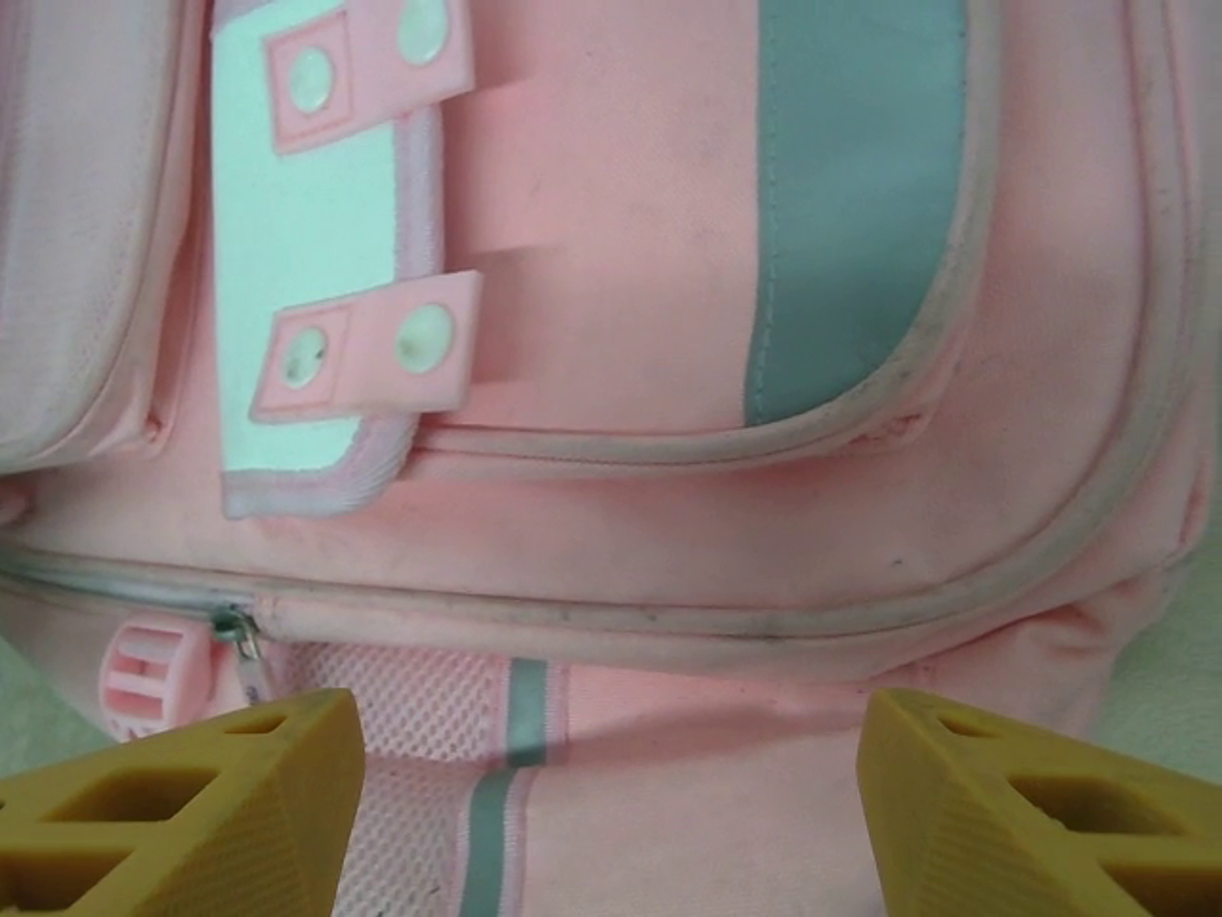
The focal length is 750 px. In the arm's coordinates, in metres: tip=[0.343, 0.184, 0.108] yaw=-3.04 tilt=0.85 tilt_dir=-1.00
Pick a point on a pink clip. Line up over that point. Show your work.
Pink clip: at (147, 677)
Where the gripper would land: (753, 702)
Gap right in the picture: about -0.158 m
Gap up in the picture: about 0.002 m
Picture right, in the arm's axes = (cos(yaw), sin(yaw)) = (cos(-3.04), sin(-3.04)) = (-0.995, -0.101)
Picture up, in the arm's axes = (-sin(yaw), cos(yaw)) = (0.101, -0.995)
Move = gap right * picture right + gap up * picture up = -0.158 * (-0.995, -0.101) + 0.002 * (0.101, -0.995) = (0.157, 0.014) m
New position = tip + move = (0.343, 0.184) + (0.157, 0.014) = (0.500, 0.198) m
Distance to move = sqrt(0.157^2 + 0.014^2) = 0.158 m
Lined up before the move (within 0.02 m)? 0.158 >= 0.02, so no
